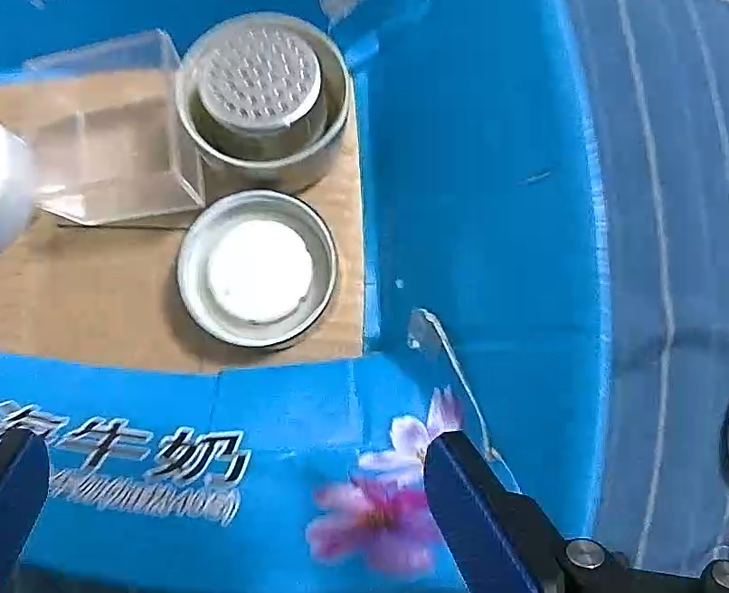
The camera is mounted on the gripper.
Compute the depth of the spot at (55, 368) in camera coordinates. Answer: 0.227 meters or so.
How far apart, point to point, are the spot at (481, 206) and the spot at (373, 231)? Answer: I'd say 0.068 meters.
For the spot at (279, 84) and the spot at (537, 420), whose distance to the camera is larger? Answer: Probably the spot at (279, 84).
